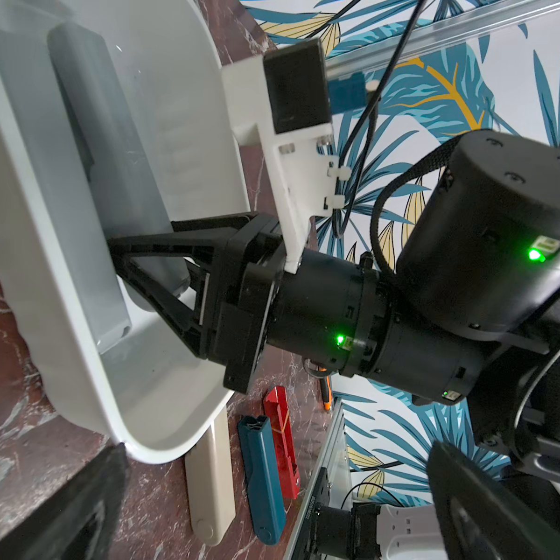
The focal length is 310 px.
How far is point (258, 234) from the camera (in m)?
0.164
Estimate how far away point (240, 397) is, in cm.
35.7
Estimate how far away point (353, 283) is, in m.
0.160
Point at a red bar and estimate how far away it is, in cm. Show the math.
Position in the image: (286, 446)
Edge pixels: (273, 389), (292, 498)
Size in the image = sqrt((292 - 273)^2 + (498 - 389)^2) = 111 px
Actual size: about 14.2 cm
Depth = focal length * actual size / size in the image = 310 * 14.2 / 111 = 39.7 cm
